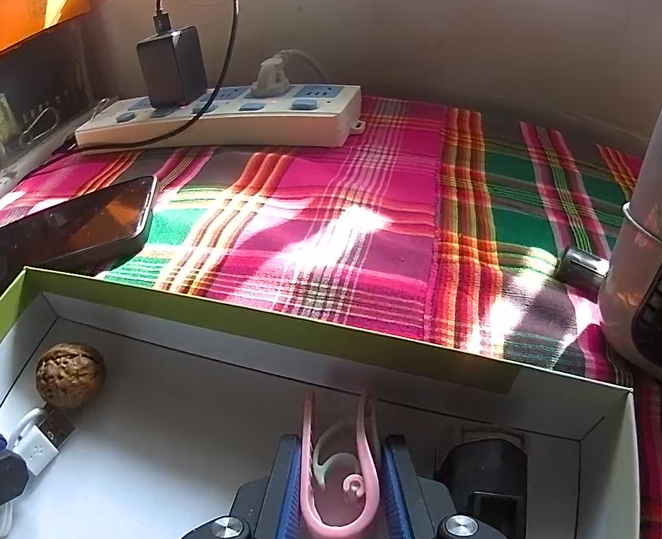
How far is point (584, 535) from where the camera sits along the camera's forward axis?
88 millimetres

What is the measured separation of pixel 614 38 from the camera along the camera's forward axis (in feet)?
0.90

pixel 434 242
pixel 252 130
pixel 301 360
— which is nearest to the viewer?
pixel 301 360

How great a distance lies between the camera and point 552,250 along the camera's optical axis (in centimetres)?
20.0

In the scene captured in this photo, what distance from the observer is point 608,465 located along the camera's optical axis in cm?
9.0

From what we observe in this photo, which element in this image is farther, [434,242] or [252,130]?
[252,130]

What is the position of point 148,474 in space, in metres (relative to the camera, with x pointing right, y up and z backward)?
(-0.063, -0.067, -0.118)

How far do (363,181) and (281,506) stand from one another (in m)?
0.20

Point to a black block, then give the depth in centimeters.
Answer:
[489,485], 9.2 centimeters

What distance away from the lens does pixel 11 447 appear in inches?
4.34

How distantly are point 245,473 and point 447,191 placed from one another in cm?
19.3

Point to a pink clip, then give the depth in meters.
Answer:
(339,498), 0.106 meters

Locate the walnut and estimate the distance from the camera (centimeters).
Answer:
[68,374], 12.5 centimeters

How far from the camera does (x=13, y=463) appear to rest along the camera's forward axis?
10.2 centimetres

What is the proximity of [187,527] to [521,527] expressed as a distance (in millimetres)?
99

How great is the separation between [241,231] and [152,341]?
7.9 centimetres

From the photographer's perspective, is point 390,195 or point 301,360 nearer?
point 301,360

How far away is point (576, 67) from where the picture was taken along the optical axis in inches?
12.12

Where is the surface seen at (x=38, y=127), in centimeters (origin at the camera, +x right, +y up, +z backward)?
(-35.7, 19.4, -40.0)

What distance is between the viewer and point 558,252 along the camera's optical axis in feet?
0.66
